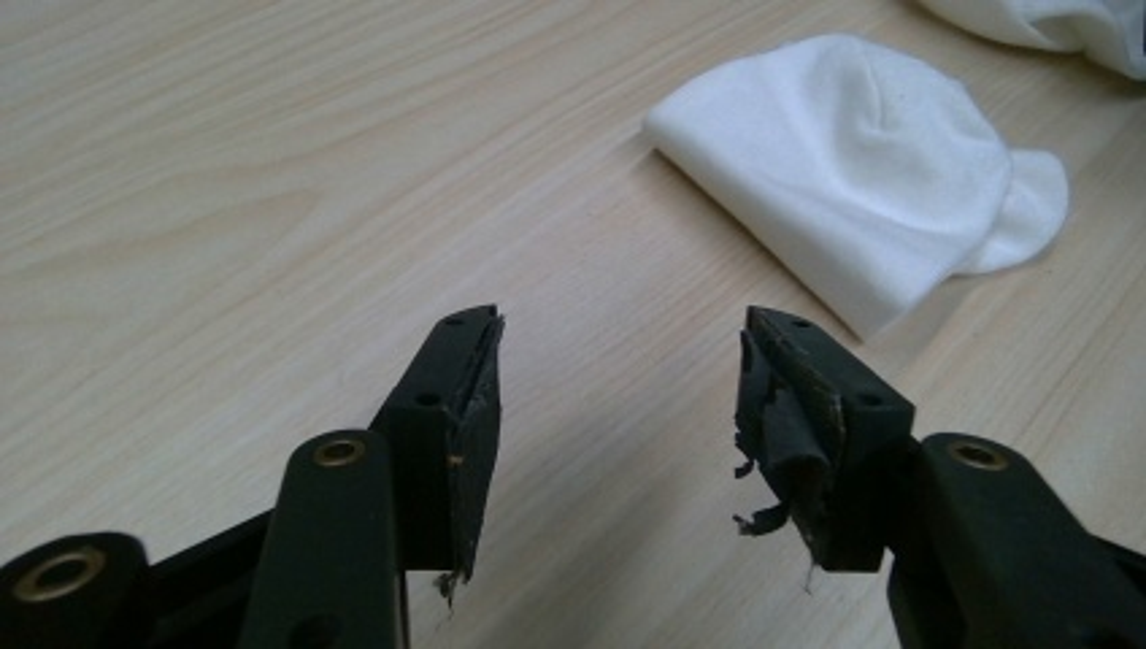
The breadth of the folded sock is about 3.4 inches.
Looking through the camera, the folded sock is about 6.0 inches away.
